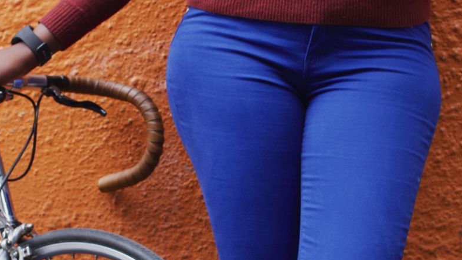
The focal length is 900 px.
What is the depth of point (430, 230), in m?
1.507
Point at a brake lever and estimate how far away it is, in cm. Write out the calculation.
Location: (71, 101)
Opposite edges: (42, 89), (105, 112)
Size in pixels = sqrt((105 - 42)^2 + (112 - 89)^2) = 67 px
True size ≈ 10.0 cm
Depth = focal length * true size / size in pixels = 900 * 10.0 / 67 = 134.3 cm
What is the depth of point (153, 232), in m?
1.580
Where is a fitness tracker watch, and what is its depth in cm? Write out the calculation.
Location: (33, 44)
Opposite edges: (19, 31), (49, 58)
Size in pixels = sqrt((49 - 19)^2 + (58 - 31)^2) = 40 px
True size ≈ 5.6 cm
Depth = focal length * true size / size in pixels = 900 * 5.6 / 40 = 126.0 cm
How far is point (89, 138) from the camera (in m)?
1.568
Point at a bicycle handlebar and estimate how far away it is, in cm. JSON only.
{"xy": [71, 84], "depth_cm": 137.0}
